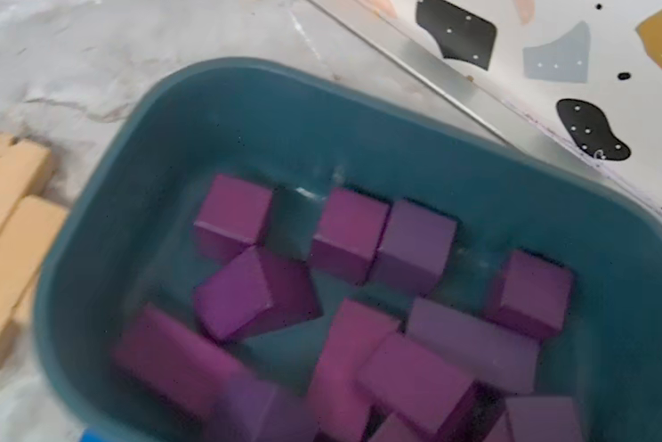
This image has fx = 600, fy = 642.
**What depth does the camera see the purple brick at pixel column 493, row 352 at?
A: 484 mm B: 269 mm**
B: 269 mm

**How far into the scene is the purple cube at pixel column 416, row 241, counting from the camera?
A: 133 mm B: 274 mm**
B: 274 mm

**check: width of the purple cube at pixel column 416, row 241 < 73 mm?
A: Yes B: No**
A: Yes

